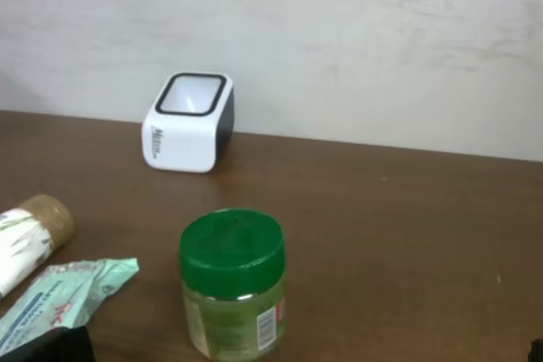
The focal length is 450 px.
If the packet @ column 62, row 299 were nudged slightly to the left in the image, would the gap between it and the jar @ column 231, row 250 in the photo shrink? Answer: no
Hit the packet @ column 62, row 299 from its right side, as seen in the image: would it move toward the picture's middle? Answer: no
